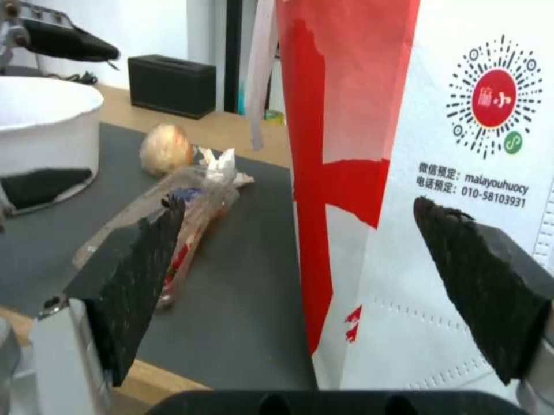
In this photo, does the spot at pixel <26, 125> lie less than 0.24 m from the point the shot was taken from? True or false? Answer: false
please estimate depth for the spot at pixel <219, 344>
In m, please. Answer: approx. 0.273 m
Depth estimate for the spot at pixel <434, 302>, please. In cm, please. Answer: approx. 17.7 cm
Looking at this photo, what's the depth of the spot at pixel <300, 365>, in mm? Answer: approx. 268 mm
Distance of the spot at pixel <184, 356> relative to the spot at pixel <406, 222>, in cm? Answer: approx. 21.1 cm
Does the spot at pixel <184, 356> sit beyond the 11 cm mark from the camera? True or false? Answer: true
